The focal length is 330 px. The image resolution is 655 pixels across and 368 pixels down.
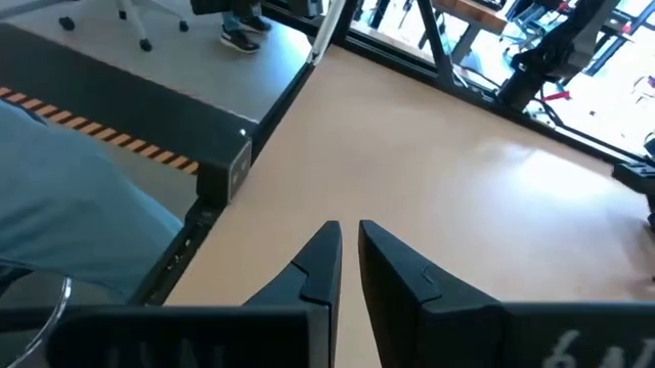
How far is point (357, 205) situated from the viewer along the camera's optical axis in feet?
1.138

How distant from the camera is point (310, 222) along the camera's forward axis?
1.022ft

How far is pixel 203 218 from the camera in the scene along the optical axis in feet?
0.889

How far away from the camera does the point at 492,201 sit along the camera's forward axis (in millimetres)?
429

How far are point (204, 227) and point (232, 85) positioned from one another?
203.0 centimetres

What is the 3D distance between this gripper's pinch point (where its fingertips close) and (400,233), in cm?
23.9

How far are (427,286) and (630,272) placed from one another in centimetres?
51.5

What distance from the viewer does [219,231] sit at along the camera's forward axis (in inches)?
10.77

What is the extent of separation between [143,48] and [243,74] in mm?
626

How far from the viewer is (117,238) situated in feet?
1.521

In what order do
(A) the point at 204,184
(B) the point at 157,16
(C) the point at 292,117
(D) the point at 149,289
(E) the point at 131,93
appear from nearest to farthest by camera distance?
(D) the point at 149,289 < (A) the point at 204,184 < (C) the point at 292,117 < (E) the point at 131,93 < (B) the point at 157,16

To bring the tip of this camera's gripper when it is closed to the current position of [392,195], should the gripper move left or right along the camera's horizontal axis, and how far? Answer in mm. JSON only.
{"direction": "right", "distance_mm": 62}

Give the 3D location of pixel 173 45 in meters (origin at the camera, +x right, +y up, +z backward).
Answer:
(-1.040, 0.943, -2.234)

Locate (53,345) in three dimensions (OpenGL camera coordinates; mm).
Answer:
(-28, -17, -34)

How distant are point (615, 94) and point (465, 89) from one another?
3737mm

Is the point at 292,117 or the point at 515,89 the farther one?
the point at 515,89

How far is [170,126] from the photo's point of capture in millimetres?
1689

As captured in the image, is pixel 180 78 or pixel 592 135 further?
pixel 180 78

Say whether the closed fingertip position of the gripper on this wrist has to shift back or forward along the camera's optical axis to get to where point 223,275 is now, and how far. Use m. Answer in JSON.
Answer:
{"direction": "forward", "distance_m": 0.140}

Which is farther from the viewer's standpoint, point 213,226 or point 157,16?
point 157,16

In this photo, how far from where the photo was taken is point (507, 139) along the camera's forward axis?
576mm

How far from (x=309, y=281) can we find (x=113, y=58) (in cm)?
237.3

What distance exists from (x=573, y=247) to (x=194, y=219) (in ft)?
1.458

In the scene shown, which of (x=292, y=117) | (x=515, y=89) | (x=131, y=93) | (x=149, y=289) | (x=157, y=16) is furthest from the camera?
(x=157, y=16)

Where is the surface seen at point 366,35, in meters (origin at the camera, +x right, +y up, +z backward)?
(0.077, 0.293, -0.649)

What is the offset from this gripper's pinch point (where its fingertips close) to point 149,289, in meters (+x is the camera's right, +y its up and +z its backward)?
(-0.131, -0.053, -0.115)

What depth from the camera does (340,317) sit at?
0.836 feet
